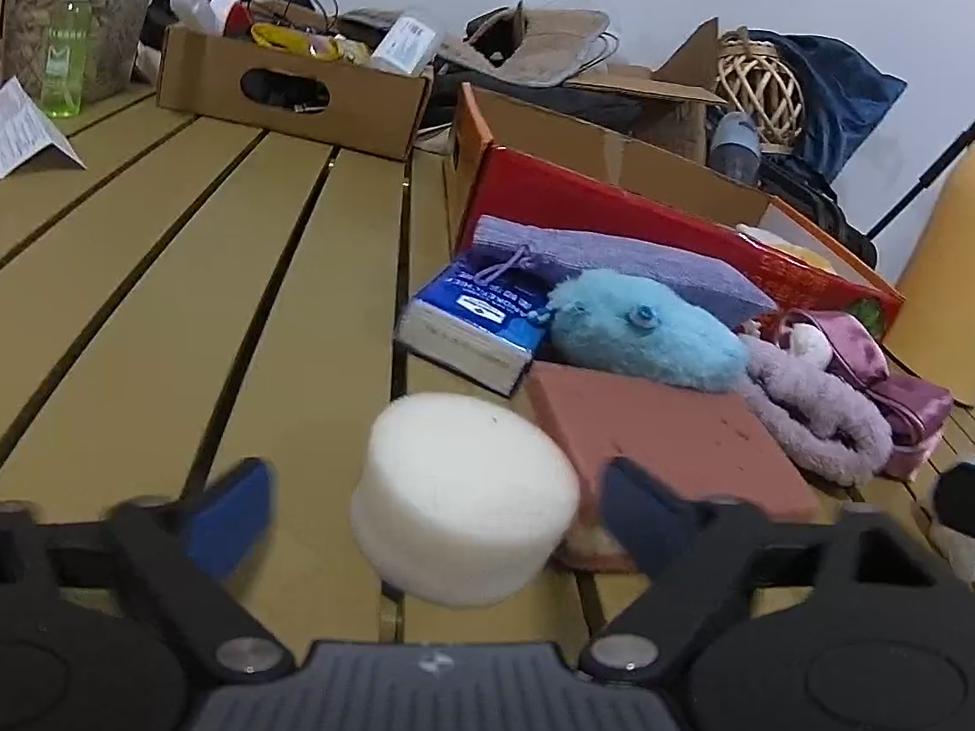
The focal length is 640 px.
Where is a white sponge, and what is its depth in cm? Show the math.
Pixel: (467, 498)
Edges: (363, 474), (565, 531)
Span in pixels = sqrt((565 - 363)**2 + (531 - 474)**2) = 210 px
Physical span ~ 5.5 cm
Depth = focal length * physical span / span in pixels = 640 * 5.5 / 210 = 16.8 cm
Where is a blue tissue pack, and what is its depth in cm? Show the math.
Pixel: (462, 323)
Edges: (420, 290), (537, 346)
Span in pixels = sqrt((537 - 420)**2 + (346 - 290)**2) = 130 px
Physical span ~ 5.2 cm
Depth = focal length * physical span / span in pixels = 640 * 5.2 / 130 = 25.6 cm
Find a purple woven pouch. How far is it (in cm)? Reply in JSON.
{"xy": [557, 254], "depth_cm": 27.5}
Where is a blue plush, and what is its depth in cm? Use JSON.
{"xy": [610, 319], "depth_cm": 23.7}
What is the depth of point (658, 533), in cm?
11.3
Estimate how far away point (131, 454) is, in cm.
17.1
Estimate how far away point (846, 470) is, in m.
0.25
